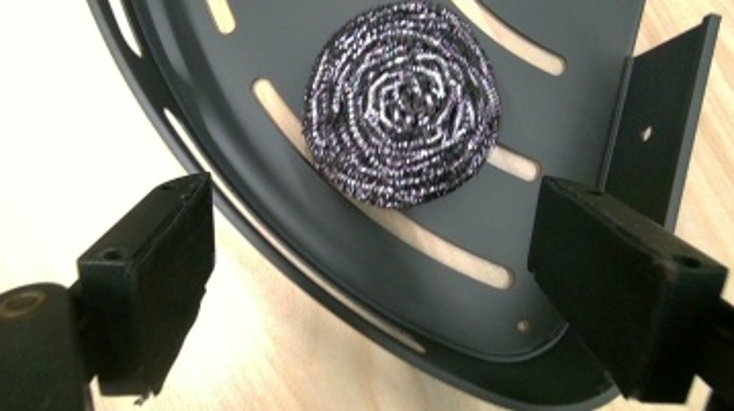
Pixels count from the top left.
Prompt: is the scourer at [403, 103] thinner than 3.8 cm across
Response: no

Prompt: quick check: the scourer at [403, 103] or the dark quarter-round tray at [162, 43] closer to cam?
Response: scourer

